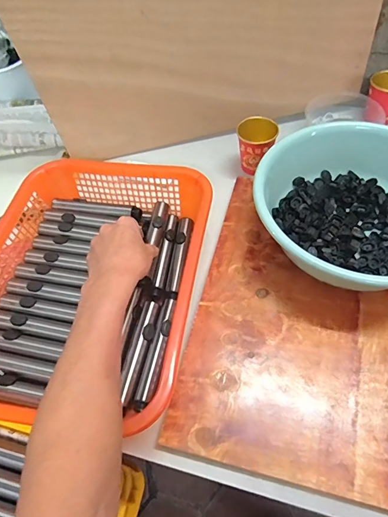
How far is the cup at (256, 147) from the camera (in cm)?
67.2
